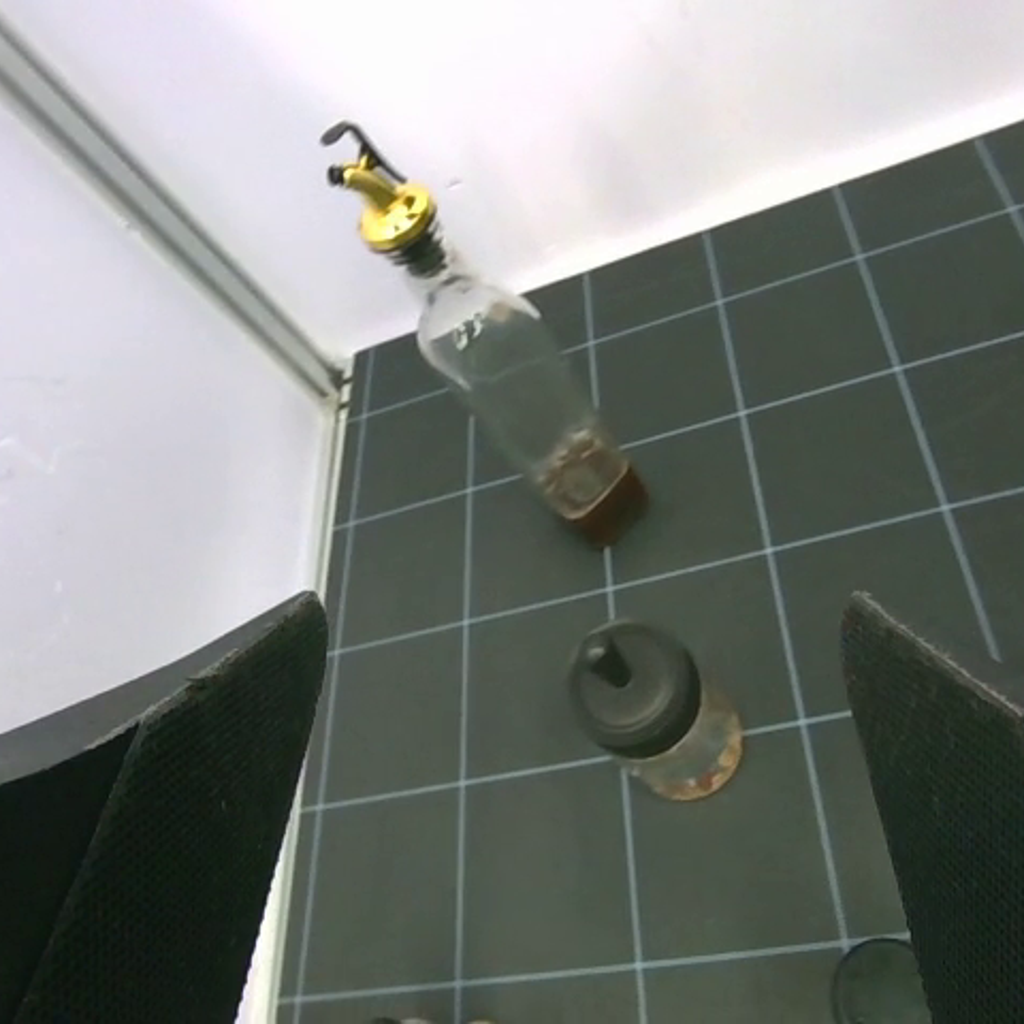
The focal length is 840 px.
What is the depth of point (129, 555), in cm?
52.9
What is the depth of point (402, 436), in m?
0.681
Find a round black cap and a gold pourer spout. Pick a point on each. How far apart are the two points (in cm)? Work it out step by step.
Round black cap: at (634, 677), depth ≈ 37.8 cm
Gold pourer spout: at (397, 214), depth ≈ 36.1 cm
Difference across the image ≈ 22.8 cm
Depth difference = 37.8 - 36.1 = 1.7 cm
Total distance = √(difference across the image² + depth difference²) = √(22.8² + 1.7²) = 22.9 cm
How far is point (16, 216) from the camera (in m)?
0.511
